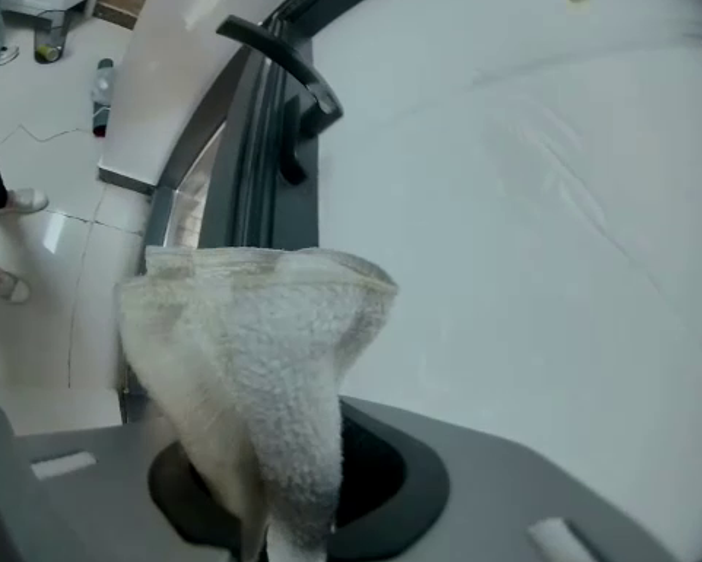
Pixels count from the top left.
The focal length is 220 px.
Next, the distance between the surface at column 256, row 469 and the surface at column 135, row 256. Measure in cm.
94.6 centimeters

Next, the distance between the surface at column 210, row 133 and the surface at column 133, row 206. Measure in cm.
47.0 centimeters

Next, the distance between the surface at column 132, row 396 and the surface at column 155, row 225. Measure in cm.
60.6 centimeters

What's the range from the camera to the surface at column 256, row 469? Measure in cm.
5.0 centimeters

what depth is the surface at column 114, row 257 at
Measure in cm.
52.5 centimeters

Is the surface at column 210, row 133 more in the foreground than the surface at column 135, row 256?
yes

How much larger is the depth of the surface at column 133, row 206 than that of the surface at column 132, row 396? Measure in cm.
16.0 centimeters

